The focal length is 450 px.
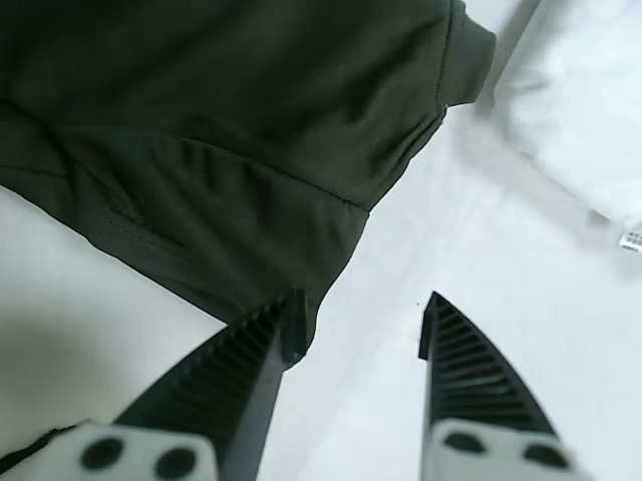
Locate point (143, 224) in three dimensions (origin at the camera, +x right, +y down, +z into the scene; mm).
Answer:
(-77, -7, 186)

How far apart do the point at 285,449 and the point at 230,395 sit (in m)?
0.149

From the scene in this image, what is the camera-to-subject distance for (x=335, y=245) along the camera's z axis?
0.191 m

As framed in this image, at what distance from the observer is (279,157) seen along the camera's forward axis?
0.595 ft

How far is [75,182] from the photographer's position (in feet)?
0.585

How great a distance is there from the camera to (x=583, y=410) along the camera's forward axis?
247mm

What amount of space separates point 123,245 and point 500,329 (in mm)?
182

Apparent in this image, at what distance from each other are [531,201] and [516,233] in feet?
0.057

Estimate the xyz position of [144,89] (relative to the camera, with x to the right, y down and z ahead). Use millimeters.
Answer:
(-74, -60, 180)

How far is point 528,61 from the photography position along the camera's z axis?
19.4 cm

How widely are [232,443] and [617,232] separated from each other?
0.230 metres

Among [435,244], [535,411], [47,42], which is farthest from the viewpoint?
[435,244]

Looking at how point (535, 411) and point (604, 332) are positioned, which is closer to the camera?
point (535, 411)

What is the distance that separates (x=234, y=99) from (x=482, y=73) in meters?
0.104

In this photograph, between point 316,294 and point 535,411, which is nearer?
point 535,411

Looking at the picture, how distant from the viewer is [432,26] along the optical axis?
0.586ft

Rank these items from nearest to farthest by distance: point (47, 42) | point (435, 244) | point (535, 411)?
1. point (535, 411)
2. point (47, 42)
3. point (435, 244)

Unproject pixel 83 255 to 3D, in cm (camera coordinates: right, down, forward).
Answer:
(-10.5, 0.6, 19.3)

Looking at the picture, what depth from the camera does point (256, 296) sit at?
193 mm

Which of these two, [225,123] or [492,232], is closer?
[225,123]

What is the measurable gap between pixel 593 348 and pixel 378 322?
0.120 meters

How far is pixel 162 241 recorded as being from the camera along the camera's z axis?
18.8 centimetres

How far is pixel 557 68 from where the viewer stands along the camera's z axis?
191 millimetres
